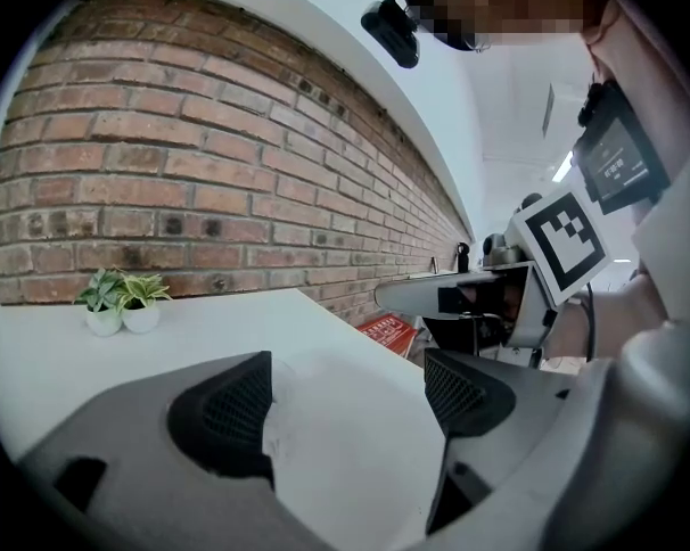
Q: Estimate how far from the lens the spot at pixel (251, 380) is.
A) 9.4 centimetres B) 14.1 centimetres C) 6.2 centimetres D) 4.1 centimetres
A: C)
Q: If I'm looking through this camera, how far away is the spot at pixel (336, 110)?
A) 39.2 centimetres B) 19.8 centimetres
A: A)
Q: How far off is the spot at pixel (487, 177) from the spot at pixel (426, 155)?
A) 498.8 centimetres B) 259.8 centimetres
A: B)
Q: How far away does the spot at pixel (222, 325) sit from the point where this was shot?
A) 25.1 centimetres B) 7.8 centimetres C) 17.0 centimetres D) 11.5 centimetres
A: A)
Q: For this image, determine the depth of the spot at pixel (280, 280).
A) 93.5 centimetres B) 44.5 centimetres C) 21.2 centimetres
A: B)
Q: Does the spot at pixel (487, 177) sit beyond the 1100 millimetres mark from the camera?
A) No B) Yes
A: B)
